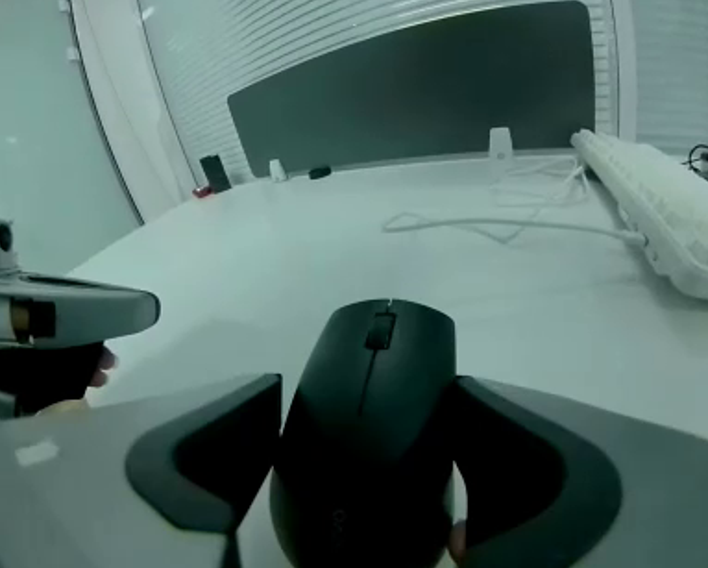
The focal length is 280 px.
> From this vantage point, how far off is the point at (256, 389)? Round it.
Around 10 cm.
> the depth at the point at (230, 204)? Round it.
Looks like 62 cm.
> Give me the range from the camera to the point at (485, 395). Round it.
Its depth is about 9 cm.
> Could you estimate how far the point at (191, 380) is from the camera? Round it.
The depth is 19 cm.
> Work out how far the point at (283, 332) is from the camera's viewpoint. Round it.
That's 22 cm.
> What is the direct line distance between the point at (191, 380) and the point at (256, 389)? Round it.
roughly 13 cm
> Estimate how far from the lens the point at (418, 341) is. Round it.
Looks like 11 cm.
